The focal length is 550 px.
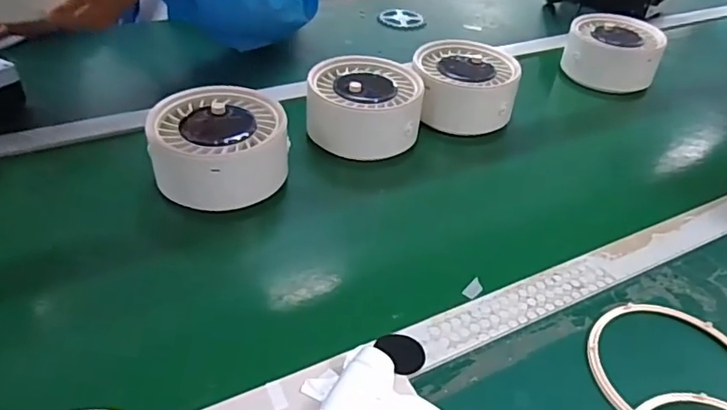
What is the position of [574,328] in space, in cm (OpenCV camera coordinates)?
(18.2, 10.6, 47.9)

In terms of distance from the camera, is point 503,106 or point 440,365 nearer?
point 440,365

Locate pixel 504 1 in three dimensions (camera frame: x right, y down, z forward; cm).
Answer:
(29.6, -42.6, 116.4)

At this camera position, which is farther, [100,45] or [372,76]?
[100,45]

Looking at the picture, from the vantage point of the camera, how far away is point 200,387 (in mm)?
674

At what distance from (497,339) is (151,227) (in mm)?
365

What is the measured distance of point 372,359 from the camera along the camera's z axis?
1.319ft

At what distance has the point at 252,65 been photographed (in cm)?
89.2

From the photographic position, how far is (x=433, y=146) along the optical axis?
0.722 m

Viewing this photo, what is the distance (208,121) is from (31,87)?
461 mm

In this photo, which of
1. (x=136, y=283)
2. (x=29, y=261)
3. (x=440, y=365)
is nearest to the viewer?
(x=440, y=365)

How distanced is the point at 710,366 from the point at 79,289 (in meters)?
0.579

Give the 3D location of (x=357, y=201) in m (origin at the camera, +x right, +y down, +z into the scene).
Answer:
(-0.007, -0.004, 0.709)

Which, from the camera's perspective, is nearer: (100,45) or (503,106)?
(503,106)

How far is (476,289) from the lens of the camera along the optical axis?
1.687 feet

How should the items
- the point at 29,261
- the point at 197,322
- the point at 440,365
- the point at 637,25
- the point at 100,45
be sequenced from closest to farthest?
the point at 440,365, the point at 29,261, the point at 197,322, the point at 637,25, the point at 100,45

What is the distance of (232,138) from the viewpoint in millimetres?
564

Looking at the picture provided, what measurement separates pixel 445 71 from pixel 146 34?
0.605m

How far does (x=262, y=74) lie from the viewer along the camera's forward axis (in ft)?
2.951

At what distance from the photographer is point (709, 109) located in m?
1.241

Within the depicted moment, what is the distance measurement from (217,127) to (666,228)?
49.0 cm

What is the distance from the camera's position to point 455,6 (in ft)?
3.694

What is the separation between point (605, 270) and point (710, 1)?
1.626 meters
